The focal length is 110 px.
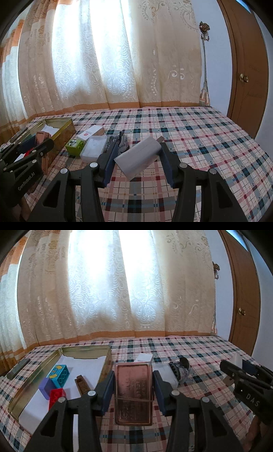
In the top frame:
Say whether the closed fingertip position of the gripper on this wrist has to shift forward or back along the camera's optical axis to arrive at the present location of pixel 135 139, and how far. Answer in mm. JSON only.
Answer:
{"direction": "forward", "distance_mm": 152}

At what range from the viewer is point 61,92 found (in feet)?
1.430

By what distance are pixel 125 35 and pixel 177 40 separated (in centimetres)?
21.7

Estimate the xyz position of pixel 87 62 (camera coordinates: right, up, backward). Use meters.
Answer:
(-0.222, 0.240, -0.376)

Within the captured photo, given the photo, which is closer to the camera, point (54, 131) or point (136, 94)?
point (54, 131)

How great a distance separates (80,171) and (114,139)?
178 mm

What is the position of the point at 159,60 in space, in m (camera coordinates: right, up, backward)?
(0.090, 0.237, -0.382)

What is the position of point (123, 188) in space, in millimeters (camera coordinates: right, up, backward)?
(-24, -123, -151)

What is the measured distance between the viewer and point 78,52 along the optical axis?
1.196 ft

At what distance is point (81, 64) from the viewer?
15.36 inches

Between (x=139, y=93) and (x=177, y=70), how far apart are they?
0.659 ft

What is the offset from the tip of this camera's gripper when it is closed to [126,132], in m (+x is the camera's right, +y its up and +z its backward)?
(-0.035, -0.009, -0.185)

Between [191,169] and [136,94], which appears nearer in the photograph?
[191,169]

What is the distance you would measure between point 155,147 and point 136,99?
1.280 feet

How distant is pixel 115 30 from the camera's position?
0.312 m

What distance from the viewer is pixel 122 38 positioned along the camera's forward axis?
332mm

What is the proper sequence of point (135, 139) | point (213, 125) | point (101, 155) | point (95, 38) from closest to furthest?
point (101, 155)
point (135, 139)
point (213, 125)
point (95, 38)

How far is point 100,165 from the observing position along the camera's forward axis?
0.074 metres

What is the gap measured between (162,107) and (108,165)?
0.426 m

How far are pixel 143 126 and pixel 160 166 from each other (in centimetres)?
16.4

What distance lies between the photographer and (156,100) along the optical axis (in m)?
0.474

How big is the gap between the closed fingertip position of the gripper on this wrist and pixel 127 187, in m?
0.090

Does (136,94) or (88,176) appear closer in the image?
(88,176)

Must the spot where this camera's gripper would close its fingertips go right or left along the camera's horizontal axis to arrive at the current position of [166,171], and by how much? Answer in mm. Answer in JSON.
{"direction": "right", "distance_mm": 24}

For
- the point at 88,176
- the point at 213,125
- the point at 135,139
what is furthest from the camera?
the point at 213,125

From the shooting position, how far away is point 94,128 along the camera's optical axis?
29.6cm

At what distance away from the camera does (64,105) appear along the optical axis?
475 mm
